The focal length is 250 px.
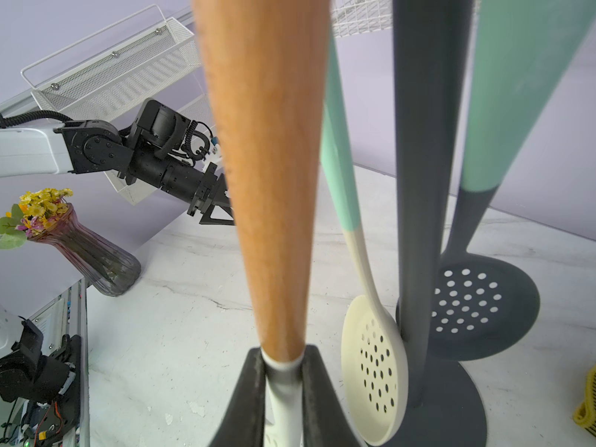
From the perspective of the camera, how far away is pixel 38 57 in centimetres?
48.1

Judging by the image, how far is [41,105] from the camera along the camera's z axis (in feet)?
1.424

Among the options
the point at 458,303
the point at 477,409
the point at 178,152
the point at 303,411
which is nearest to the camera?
the point at 303,411

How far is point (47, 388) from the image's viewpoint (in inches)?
16.82

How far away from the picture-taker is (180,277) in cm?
56.8

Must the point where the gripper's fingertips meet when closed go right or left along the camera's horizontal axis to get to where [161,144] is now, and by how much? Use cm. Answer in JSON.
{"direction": "left", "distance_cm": 21.0}

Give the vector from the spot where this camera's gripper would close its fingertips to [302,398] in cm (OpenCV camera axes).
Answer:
(0.7, -0.7, -3.0)

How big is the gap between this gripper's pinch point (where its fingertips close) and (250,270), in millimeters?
54

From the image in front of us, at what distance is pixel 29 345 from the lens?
0.398m

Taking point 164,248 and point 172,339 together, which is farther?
point 164,248

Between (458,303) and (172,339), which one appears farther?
(172,339)

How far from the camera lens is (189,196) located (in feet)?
1.345

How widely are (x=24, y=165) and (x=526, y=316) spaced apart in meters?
0.548

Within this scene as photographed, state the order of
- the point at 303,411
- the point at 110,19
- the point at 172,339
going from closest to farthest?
the point at 303,411
the point at 172,339
the point at 110,19

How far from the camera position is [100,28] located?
0.523 meters

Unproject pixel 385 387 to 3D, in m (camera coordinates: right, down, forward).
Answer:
(0.067, 0.119, 0.203)

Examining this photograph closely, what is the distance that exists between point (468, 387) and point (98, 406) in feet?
1.865

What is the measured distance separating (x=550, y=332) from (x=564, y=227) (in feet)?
0.532

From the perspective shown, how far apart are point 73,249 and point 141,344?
9.65 inches

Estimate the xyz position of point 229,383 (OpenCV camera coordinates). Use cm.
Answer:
(-10.6, 22.8, 38.1)

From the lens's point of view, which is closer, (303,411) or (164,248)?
(303,411)

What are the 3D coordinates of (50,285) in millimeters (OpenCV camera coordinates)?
(-696, 163, 659)

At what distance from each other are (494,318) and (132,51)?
30.69 inches

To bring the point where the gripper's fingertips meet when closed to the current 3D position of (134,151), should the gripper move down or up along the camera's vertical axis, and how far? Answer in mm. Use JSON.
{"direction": "up", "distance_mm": 151}

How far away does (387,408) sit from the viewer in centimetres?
19.7

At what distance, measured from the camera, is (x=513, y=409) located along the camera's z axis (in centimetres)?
28.2

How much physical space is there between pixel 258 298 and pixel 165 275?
2.029 ft
